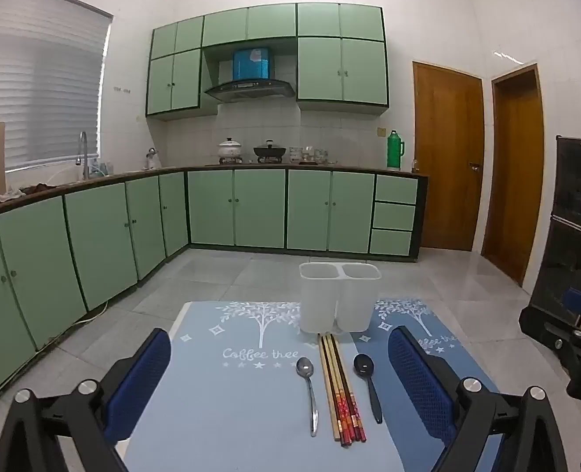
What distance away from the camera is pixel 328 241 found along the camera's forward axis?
7.526ft

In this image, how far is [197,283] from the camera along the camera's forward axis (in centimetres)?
176.8

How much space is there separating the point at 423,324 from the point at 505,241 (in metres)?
2.56

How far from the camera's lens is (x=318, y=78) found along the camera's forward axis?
200.2 centimetres

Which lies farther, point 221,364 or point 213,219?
point 213,219

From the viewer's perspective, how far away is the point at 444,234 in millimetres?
2646

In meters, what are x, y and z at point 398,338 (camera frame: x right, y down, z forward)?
(0.046, 0.043, 0.101)

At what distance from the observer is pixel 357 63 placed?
1916mm

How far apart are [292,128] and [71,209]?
213.0 centimetres

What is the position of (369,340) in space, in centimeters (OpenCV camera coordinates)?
(15.2, 19.7, 46.9)

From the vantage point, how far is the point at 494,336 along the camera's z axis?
114.5cm

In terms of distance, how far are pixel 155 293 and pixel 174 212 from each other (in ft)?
2.64

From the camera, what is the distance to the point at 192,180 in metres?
2.30

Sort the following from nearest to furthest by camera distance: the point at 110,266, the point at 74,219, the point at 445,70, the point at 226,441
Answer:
the point at 226,441 → the point at 74,219 → the point at 110,266 → the point at 445,70

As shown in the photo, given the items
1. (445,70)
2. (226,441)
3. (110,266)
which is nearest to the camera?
(226,441)

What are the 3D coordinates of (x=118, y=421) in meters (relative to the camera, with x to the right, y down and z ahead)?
(-0.054, 0.057, 0.056)

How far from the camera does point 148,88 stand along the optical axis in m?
2.19

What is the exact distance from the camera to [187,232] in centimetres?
240.1

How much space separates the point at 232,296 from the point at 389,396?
1.40 metres

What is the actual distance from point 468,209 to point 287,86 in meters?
2.28

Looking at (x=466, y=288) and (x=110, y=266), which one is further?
(x=466, y=288)

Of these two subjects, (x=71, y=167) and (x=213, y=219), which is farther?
(x=213, y=219)

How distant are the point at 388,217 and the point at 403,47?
6.193 feet
